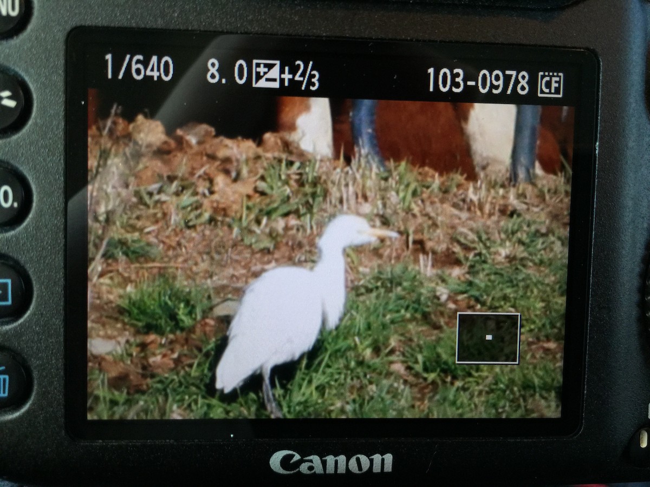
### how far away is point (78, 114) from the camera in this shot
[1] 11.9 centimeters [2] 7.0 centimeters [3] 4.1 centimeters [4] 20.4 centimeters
1

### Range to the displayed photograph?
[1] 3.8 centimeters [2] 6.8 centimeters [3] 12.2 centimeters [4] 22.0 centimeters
3

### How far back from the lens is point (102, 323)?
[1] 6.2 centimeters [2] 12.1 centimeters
2

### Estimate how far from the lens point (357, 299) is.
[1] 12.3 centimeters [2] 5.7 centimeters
1

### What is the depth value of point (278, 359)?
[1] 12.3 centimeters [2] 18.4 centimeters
1

